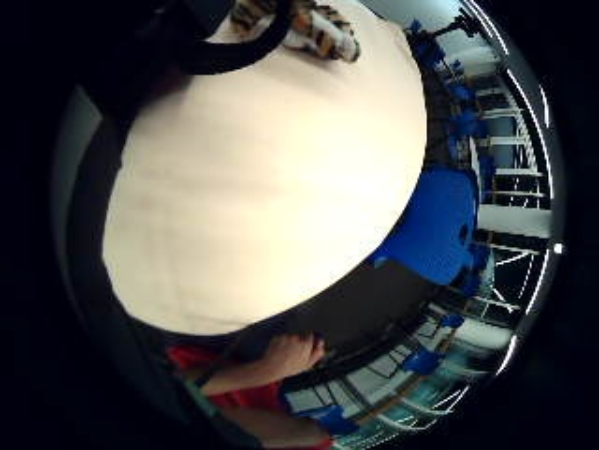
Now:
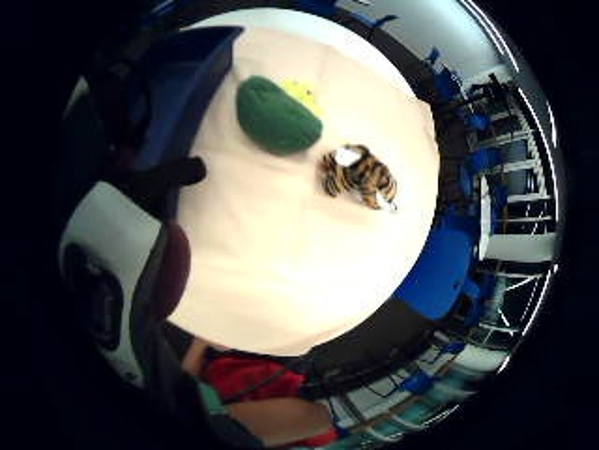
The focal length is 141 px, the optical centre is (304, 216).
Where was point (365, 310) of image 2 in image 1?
[346, 247]
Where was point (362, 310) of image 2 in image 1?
[339, 246]
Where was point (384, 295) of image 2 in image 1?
[378, 221]
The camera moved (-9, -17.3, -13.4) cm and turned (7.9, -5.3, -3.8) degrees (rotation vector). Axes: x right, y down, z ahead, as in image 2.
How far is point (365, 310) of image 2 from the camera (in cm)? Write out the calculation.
In image 1: (346, 247)
Lens distortion: too large to triangulate
Depth by eye ≈ 30.6 cm
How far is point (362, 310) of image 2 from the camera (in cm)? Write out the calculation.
In image 1: (339, 246)
Lens distortion: too large to triangulate
Depth by eye ≈ 30.3 cm
